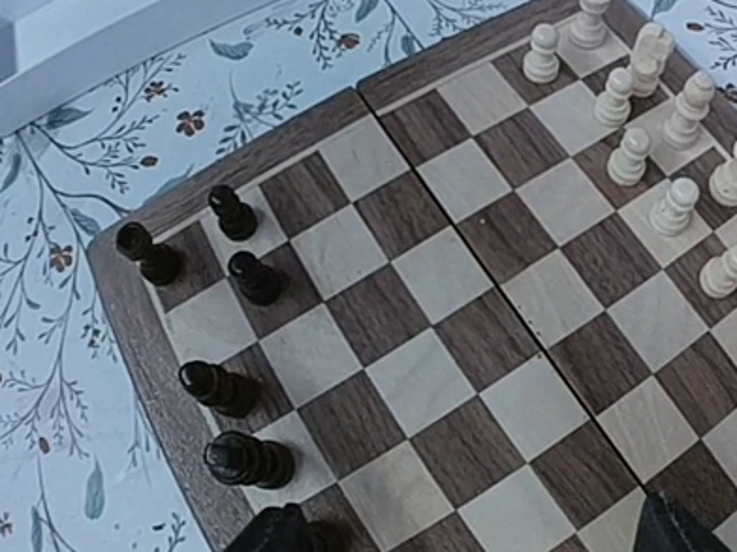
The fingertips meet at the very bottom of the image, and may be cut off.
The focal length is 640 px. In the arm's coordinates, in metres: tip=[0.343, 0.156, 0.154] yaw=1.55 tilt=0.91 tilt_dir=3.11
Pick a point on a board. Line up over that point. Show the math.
Board: pixel (497, 325)
Going straight down, the gripper lands at: (465, 523)
Error right in the image ≈ 0.012 m
Error up in the image ≈ 0.072 m
Image right, in the arm's axes = (cos(yaw), sin(yaw)) = (cos(1.55), sin(1.55)) = (0.021, 1.000)
Image up, in the arm's axes = (-sin(yaw), cos(yaw)) = (-1.000, 0.021)
Move = error right × image right + error up × image up = 0.012 × (0.021, 1.000) + 0.072 × (-1.000, 0.021) = (-0.072, 0.014) m
Goal = tip + move = (0.343, 0.156) + (-0.072, 0.014) = (0.271, 0.170) m
Distance to move = √((-0.072)² + 0.014²) = 0.073 m
Lined up already (within 0.02 m)? 0.073 ≥ 0.02, so no
